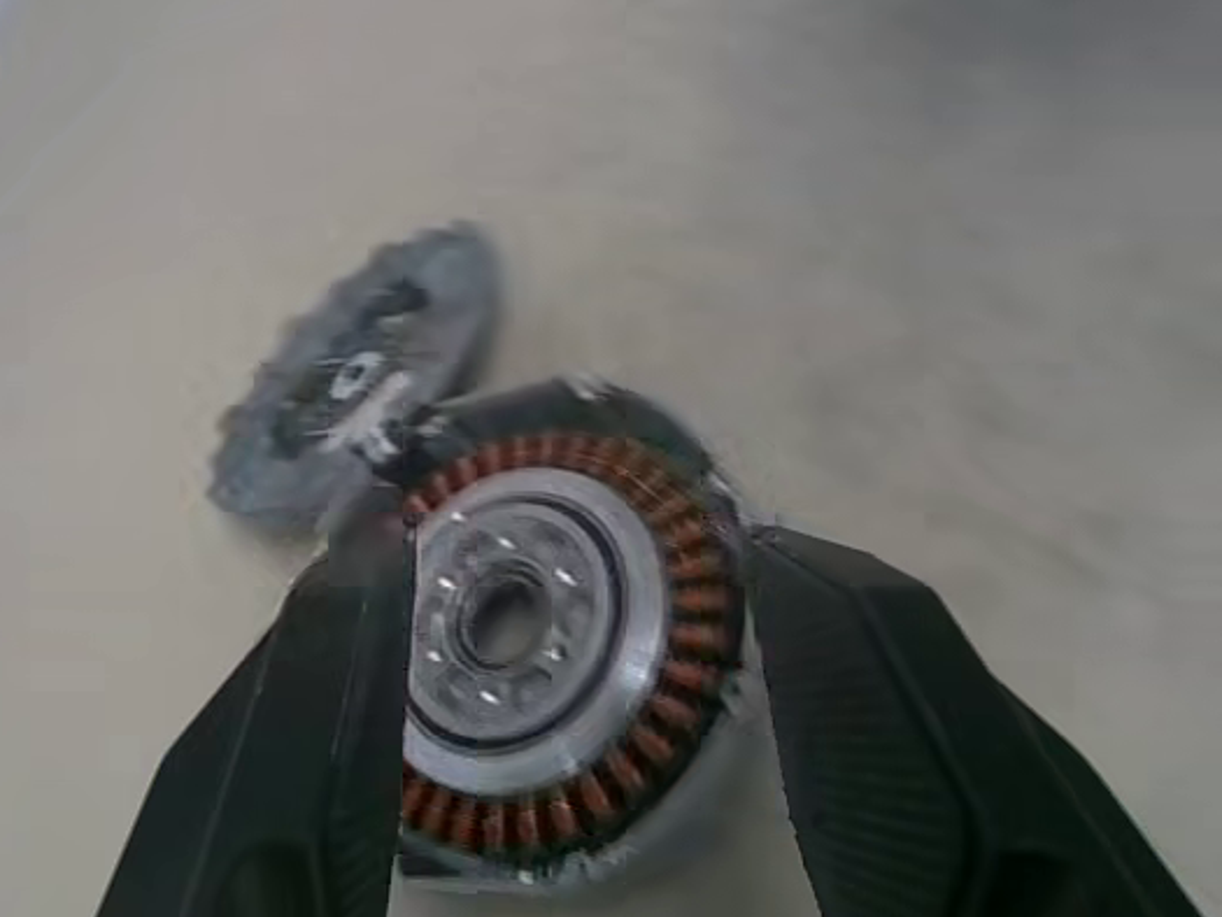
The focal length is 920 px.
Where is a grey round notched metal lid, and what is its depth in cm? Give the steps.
Location: (396, 340)
Opposite edges: (226, 509), (489, 245)
Apparent span = √((489 − 226)² + (509 − 245)²) = 373 px
Real span ≈ 8.2 cm
Depth = focal length × real span ÷ apparent span = 920 × 8.2 ÷ 373 = 20.2 cm
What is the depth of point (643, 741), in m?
0.118
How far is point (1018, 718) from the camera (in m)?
0.066
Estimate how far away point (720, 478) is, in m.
0.136
